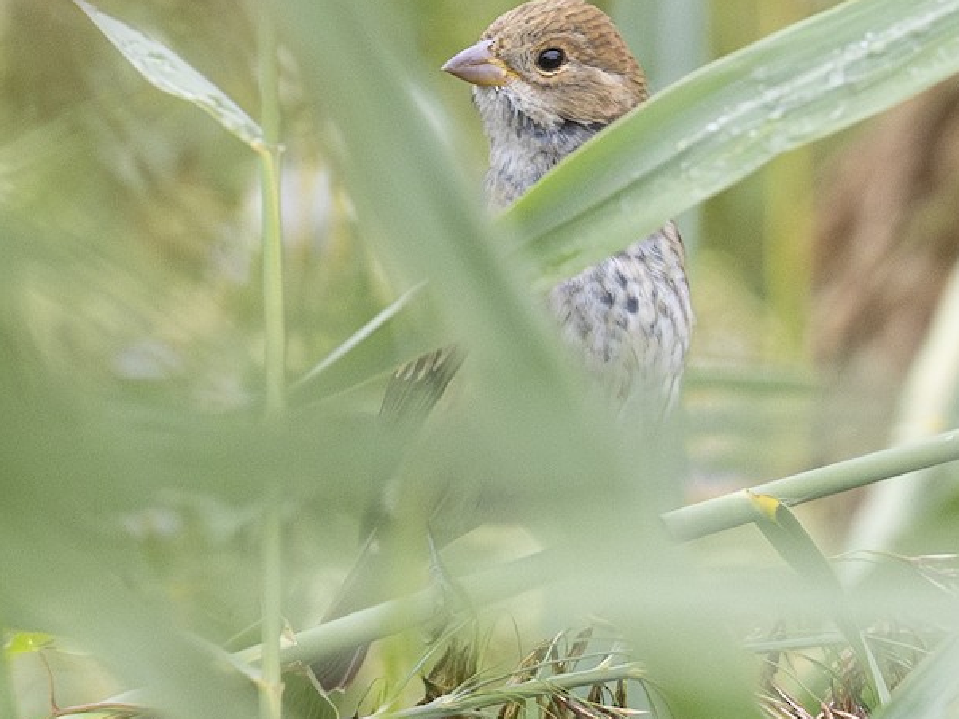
Query: distance camera the bird located at <594, 304>
Roughly is fine.
Result: About 0.39 m
